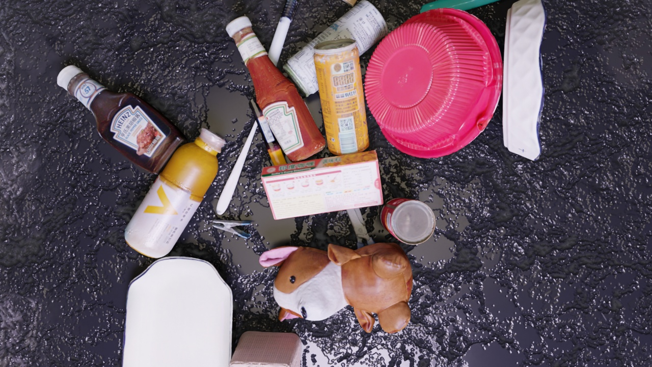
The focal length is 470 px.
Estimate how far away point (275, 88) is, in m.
0.61
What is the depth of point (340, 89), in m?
0.59
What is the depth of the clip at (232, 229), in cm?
67.0
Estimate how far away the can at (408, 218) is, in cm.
61.0
